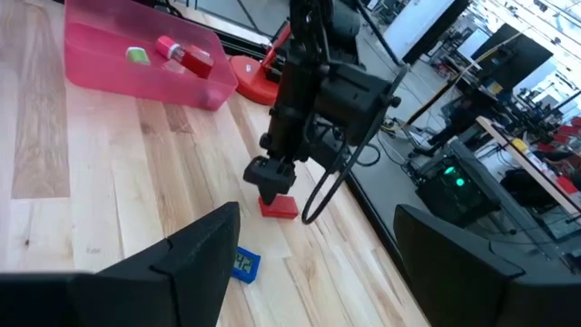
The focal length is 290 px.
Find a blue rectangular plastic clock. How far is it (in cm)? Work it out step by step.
Location: (245, 271)
Opposite edges: (242, 280), (249, 251)
Apparent size = √((249 − 242)² + (280 − 251)²) = 30 px
Actual size ≈ 3.6 cm
Distance from the camera = focal length × actual size ÷ apparent size = 290 × 3.6 ÷ 30 = 34.8 cm
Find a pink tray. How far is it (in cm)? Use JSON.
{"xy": [110, 25], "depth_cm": 53.0}
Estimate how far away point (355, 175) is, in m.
0.658
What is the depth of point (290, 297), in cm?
38.5
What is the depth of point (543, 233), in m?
2.573
